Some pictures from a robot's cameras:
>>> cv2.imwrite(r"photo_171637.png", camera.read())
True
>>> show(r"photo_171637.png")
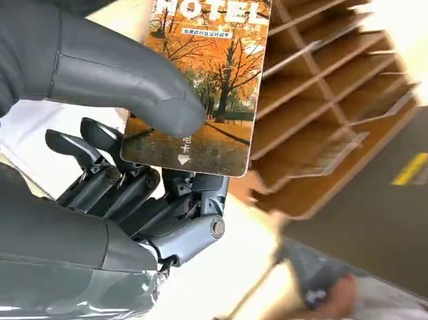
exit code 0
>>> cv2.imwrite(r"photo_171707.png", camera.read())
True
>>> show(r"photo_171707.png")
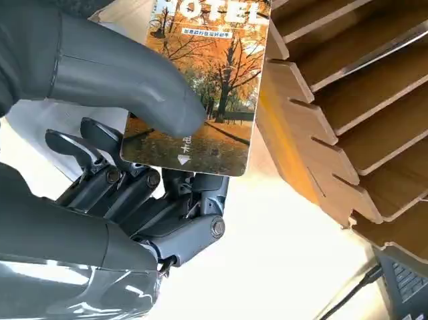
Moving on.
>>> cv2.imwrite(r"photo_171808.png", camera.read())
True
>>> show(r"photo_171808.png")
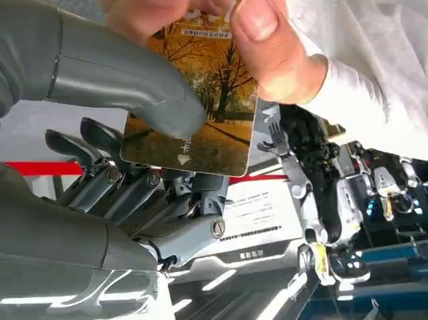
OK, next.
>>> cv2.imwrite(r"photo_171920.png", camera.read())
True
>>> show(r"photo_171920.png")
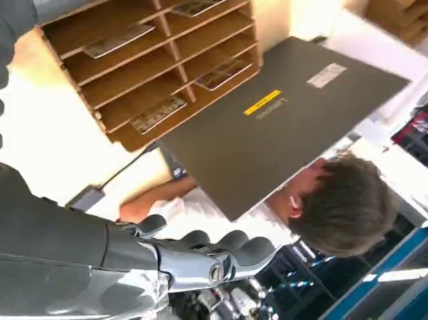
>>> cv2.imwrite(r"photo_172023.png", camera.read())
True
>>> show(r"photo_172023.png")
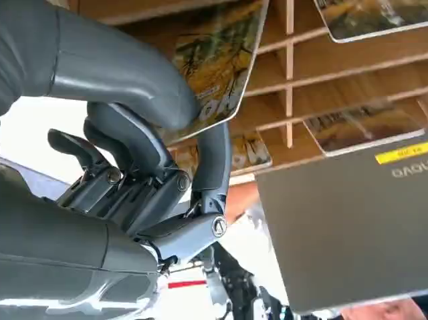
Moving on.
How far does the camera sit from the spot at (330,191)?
Roughly 334 millimetres.
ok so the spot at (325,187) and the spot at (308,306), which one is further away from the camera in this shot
The spot at (325,187).
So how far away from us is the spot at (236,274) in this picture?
Roughly 2013 millimetres.
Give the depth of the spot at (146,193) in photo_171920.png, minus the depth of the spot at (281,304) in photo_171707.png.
346 millimetres.
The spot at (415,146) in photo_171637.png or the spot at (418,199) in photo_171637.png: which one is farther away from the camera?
The spot at (415,146) in photo_171637.png.
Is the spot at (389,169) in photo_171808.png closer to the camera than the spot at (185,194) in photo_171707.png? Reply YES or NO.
NO.
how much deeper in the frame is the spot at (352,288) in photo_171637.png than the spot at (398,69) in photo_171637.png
Roughly 275 millimetres.
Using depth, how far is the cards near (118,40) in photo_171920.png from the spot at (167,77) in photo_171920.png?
Roughly 88 millimetres.
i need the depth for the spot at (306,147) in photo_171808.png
Roughly 1927 millimetres.
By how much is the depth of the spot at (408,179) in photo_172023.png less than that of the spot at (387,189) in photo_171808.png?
3157 millimetres.
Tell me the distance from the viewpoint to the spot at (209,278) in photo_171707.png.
Roughly 288 millimetres.
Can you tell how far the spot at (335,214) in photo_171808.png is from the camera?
Roughly 1761 millimetres.
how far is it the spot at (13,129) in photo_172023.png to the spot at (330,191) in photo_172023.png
Roughly 361 millimetres.
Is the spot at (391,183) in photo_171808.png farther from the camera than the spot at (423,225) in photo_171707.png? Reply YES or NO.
YES.
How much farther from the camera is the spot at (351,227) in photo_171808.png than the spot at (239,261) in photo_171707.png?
1505 millimetres.
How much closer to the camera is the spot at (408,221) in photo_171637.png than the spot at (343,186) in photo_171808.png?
1550 millimetres.
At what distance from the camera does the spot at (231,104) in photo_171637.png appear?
Roughly 119 millimetres.
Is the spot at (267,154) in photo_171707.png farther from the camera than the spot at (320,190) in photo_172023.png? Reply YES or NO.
NO.
